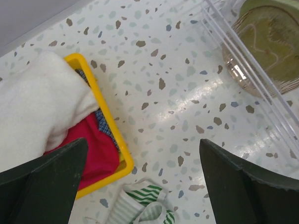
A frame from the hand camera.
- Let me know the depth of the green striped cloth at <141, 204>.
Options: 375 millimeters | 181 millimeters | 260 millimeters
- 375 millimeters
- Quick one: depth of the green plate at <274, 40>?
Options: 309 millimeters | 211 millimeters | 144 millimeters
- 309 millimeters
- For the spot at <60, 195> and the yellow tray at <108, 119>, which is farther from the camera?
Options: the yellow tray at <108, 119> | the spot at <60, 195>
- the yellow tray at <108, 119>
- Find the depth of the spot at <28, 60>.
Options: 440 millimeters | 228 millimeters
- 440 millimeters
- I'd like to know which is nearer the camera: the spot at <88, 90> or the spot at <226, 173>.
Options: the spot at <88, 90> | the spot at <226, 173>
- the spot at <226, 173>
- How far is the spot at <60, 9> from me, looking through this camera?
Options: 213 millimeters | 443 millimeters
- 443 millimeters
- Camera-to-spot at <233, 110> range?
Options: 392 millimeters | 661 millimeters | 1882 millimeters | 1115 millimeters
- 392 millimeters
